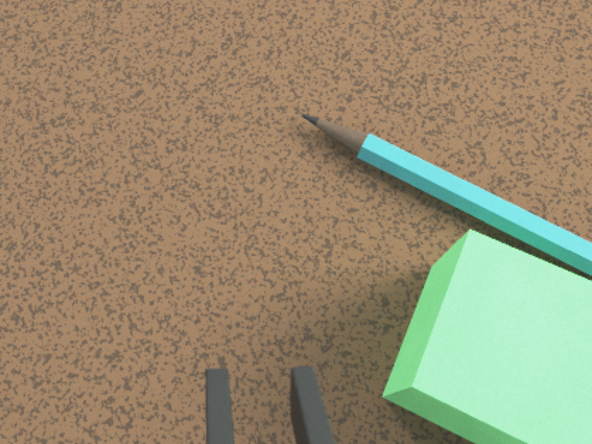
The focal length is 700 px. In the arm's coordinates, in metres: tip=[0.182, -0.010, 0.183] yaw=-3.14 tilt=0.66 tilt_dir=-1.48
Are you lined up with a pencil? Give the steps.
Pencil: at (496, 211)
Where the gripper would land if it went straight down: (256, 413)
Offset right in the picture ≈ 0.085 m
Offset up in the picture ≈ 0.062 m
Picture right, in the arm's axes = (cos(yaw), sin(yaw)) = (cos(-3.14), sin(-3.14)) = (-1.000, -0.002)
Picture up, in the arm's axes = (-sin(yaw), cos(yaw)) = (0.002, -1.000)
Move = offset right * picture right + offset up * picture up = 0.085 * (-1.000, -0.002) + 0.062 * (0.002, -1.000) = (-0.085, -0.062) m
Goal = tip + move = (0.182, -0.010) + (-0.085, -0.062) = (0.097, -0.072) m
Distance to move = sqrt((-0.085)^2 + (-0.062)^2) = 0.105 m
Lined up (within 0.02 m)? 0.105 >= 0.02, so no
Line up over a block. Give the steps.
Block: at (516, 355)
Where the gripper would land if it went straight down: (256, 413)
Offset right in the picture ≈ 0.069 m
Offset up in the picture ≈ 0.011 m
Picture right, in the arm's axes = (cos(yaw), sin(yaw)) = (cos(-3.14), sin(-3.14)) = (-1.000, -0.002)
Picture up, in the arm's axes = (-sin(yaw), cos(yaw)) = (0.002, -1.000)
Move = offset right * picture right + offset up * picture up = 0.069 * (-1.000, -0.002) + 0.011 * (0.002, -1.000) = (-0.069, -0.011) m
Goal = tip + move = (0.182, -0.010) + (-0.069, -0.011) = (0.113, -0.021) m
Distance to move = sqrt((-0.069)^2 + (-0.011)^2) = 0.070 m
Already lined up (within 0.02 m)? 0.070 >= 0.02, so no
